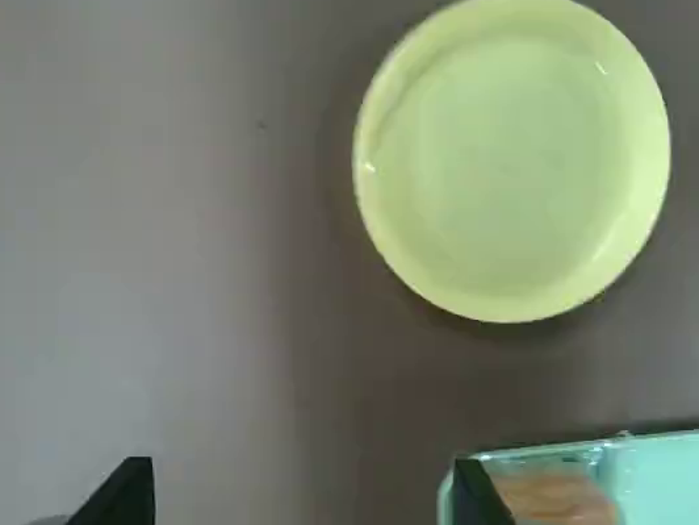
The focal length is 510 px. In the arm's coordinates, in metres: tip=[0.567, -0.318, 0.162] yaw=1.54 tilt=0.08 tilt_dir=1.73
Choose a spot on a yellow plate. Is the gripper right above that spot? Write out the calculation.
Yellow plate: at (510, 155)
Spot straight below the gripper: (305, 352)
Offset right in the picture ≈ 0.124 m
Offset up in the picture ≈ 0.120 m
Picture right, in the arm's axes = (cos(yaw), sin(yaw)) = (cos(1.54), sin(1.54)) = (0.031, 1.000)
Picture up, in the arm's axes = (-sin(yaw), cos(yaw)) = (-1.000, 0.031)
Move = offset right · picture right + offset up · picture up = 0.124 · (0.031, 1.000) + 0.120 · (-1.000, 0.031) = (-0.116, 0.128) m
Goal = tip + move = (0.567, -0.318) + (-0.116, 0.128) = (0.451, -0.190) m
Distance to move = √((-0.116)² + 0.128²) = 0.173 m
Lined up (within 0.02 m)? 0.173 ≥ 0.02, so no
